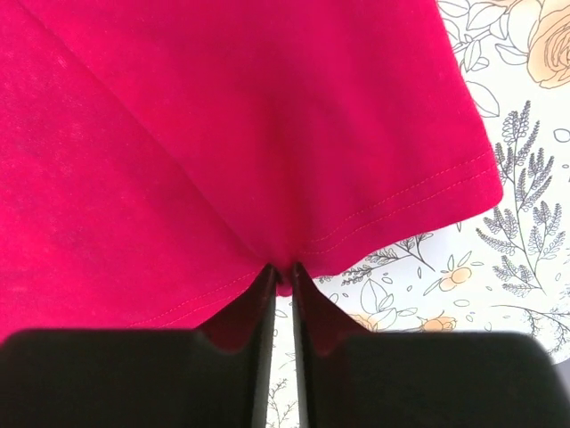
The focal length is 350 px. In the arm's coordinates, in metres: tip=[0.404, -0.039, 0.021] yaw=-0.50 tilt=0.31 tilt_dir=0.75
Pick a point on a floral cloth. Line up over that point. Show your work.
Floral cloth: pixel (492, 272)
Spot straight below the gripper: (281, 259)
Offset right in the picture ≈ 0.106 m
Offset up in the picture ≈ -0.021 m
Picture right, in the arm's axes = (cos(yaw), sin(yaw)) = (cos(-0.50), sin(-0.50)) = (0.878, -0.479)
Picture up, in the arm's axes = (-sin(yaw), cos(yaw)) = (0.479, 0.878)
Move = offset right × picture right + offset up × picture up = 0.106 × (0.878, -0.479) + (-0.021) × (0.479, 0.878) = (0.083, -0.069) m
Target = tip + move = (0.404, -0.039) + (0.083, -0.069) = (0.487, -0.108) m
Length of the move = √(0.083² + (-0.069)²) = 0.108 m
Lined up before the move (within 0.02 m)? 0.108 ≥ 0.02, so no
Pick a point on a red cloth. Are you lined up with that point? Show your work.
Red cloth: pixel (192, 143)
Spot straight below the gripper: (281, 259)
Offset right in the picture ≈ -0.031 m
Offset up in the picture ≈ 0.053 m
Picture right, in the arm's axes = (cos(yaw), sin(yaw)) = (cos(-0.50), sin(-0.50)) = (0.878, -0.479)
Picture up, in the arm's axes = (-sin(yaw), cos(yaw)) = (0.479, 0.878)
Move = offset right × picture right + offset up × picture up = -0.031 × (0.878, -0.479) + 0.053 × (0.479, 0.878) = (-0.002, 0.061) m
Target = tip + move = (0.404, -0.039) + (-0.002, 0.061) = (0.402, 0.022) m
Length of the move = √((-0.002)² + 0.061²) = 0.061 m
Lined up (within 0.02 m)? 0.061 ≥ 0.02, so no
